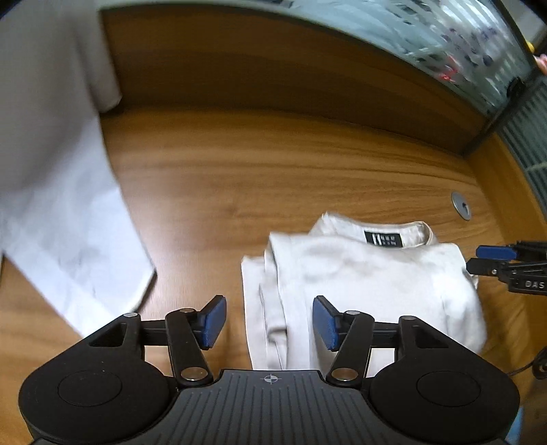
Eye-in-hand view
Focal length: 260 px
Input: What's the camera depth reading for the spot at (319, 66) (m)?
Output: Roughly 0.260 m from the viewpoint.
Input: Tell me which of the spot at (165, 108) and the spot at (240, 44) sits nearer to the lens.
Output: Looks like the spot at (240, 44).
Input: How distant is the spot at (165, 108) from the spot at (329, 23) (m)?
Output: roughly 0.218 m
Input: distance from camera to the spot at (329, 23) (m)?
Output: It's roughly 0.204 m from the lens.
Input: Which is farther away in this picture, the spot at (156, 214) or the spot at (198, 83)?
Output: The spot at (198, 83) is farther.
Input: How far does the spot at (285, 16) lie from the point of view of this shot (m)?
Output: 0.194 m or so.
